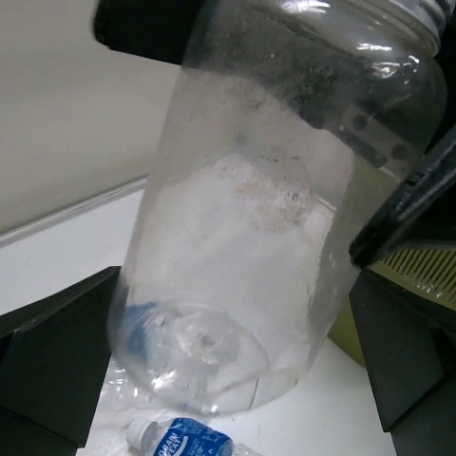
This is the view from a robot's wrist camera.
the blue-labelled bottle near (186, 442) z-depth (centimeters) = 39
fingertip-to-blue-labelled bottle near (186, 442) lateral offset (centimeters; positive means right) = -6
